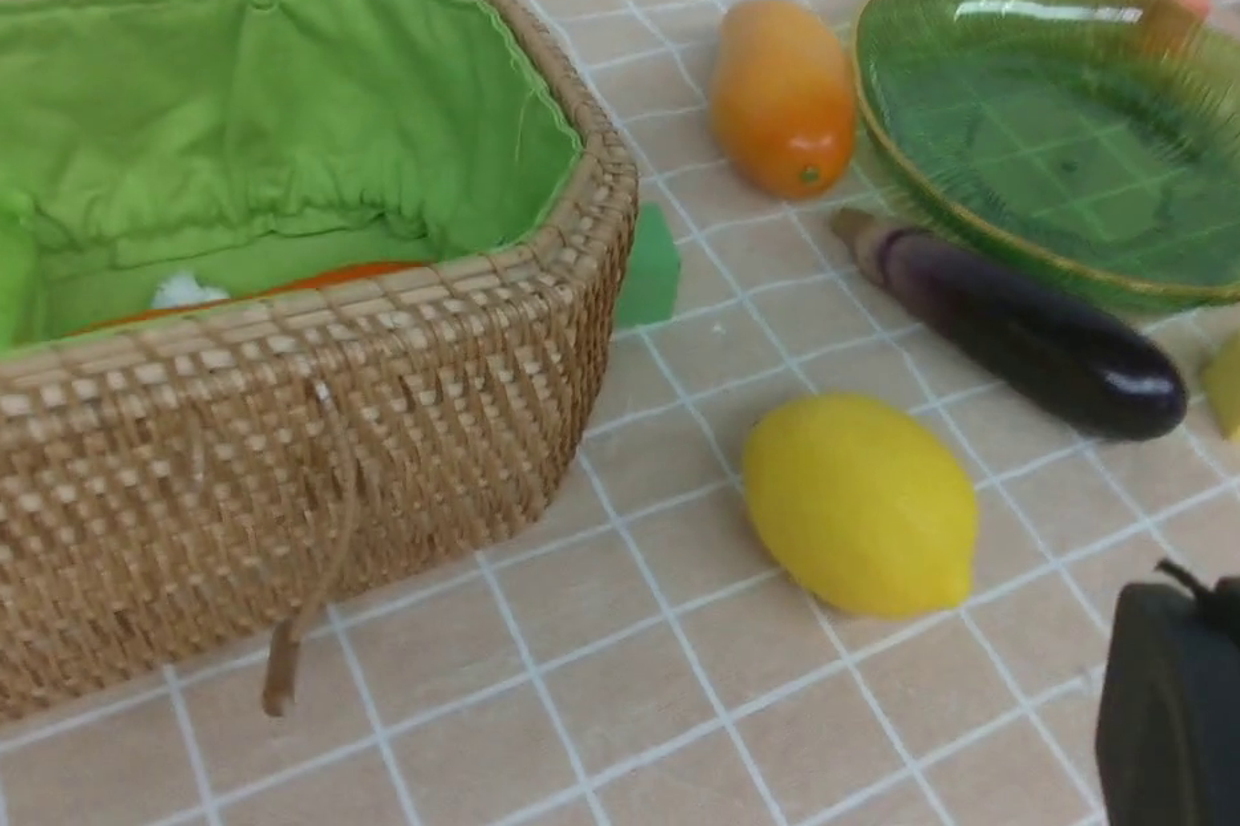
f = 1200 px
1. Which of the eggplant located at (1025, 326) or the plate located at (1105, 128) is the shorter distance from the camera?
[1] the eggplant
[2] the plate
[1]
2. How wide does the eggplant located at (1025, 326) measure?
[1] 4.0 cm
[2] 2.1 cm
[1]
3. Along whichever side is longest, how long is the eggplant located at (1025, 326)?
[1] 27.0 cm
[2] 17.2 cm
[2]
